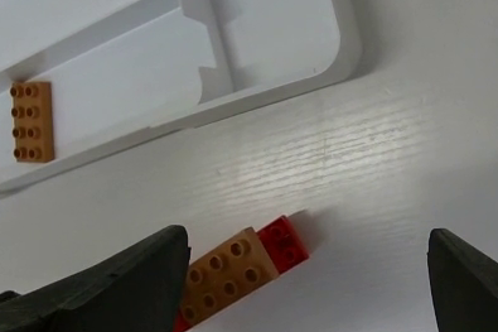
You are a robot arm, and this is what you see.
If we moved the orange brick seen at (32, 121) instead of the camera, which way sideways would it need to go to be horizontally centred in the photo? right
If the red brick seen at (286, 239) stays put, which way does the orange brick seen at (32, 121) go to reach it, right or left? right
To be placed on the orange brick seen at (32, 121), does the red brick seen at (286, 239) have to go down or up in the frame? up
